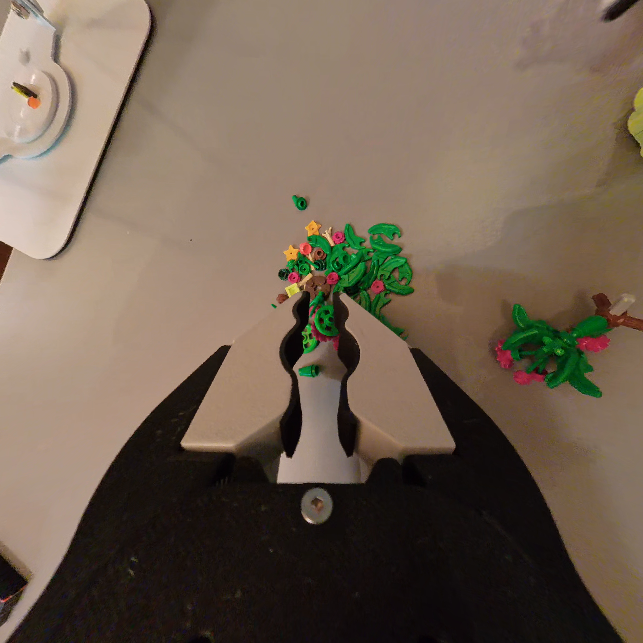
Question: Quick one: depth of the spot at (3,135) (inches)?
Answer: 9.2 in

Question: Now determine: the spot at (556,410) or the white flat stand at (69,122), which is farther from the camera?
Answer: the white flat stand at (69,122)

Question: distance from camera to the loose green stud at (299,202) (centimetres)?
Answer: 17.0 cm

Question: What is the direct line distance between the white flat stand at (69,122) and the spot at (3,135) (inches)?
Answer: 2.7 in

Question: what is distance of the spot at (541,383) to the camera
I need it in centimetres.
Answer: 14.0 cm

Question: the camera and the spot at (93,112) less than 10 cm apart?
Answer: nope

